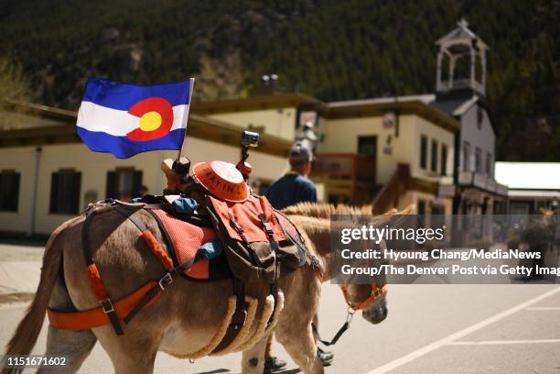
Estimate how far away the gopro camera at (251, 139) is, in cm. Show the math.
Endpoints: (241, 138), (259, 138)
Physical size ≈ 14.5 cm
Size in pixels = 259 - 241 = 18 px
Focal length ≈ 540 px
Depth = focal length · physical size / size in pixels = 540 · 14.5 / 18 = 435.0 cm
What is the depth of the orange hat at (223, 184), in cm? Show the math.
Endpoints: (191, 173), (248, 188)
Physical size ≈ 41.5 cm
Size in pixels = √((248 - 191)² + (188 - 173)²) = 59 px
Depth = focal length · physical size / size in pixels = 540 · 41.5 / 59 = 379.8 cm
